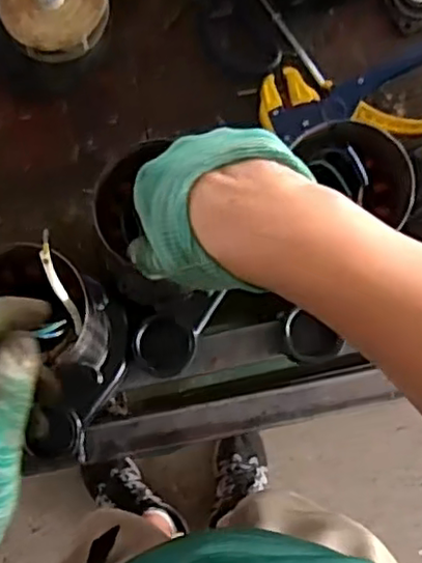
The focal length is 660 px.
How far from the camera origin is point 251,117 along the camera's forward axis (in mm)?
660

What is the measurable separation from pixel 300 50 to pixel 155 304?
0.274m

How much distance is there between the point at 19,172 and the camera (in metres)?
0.634

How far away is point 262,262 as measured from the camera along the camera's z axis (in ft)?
1.123

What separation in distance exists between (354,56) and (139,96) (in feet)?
0.665

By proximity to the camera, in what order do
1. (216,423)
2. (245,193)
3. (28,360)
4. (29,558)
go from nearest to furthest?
(28,360), (245,193), (216,423), (29,558)

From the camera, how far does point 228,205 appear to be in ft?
1.171

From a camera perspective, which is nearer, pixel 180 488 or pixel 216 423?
pixel 216 423

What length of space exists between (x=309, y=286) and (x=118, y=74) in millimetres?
398

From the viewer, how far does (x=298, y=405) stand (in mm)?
604

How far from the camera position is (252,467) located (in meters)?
1.291

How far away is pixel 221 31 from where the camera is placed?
0.665m

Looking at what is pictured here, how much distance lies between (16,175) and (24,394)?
0.374 metres

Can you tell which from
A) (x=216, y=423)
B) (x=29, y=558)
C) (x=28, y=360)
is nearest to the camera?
(x=28, y=360)

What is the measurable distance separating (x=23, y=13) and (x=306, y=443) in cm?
102.5

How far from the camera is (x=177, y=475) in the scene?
1355mm

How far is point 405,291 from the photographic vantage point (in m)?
0.316

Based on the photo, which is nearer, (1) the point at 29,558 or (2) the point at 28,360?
(2) the point at 28,360

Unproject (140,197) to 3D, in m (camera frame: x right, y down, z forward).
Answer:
(-0.042, -0.047, 0.396)

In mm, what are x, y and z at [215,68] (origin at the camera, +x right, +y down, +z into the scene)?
(1, -196, 661)

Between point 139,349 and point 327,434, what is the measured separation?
0.879m

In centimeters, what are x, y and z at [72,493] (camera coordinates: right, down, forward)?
(-30.1, 46.1, 137.5)

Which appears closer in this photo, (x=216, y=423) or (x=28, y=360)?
(x=28, y=360)
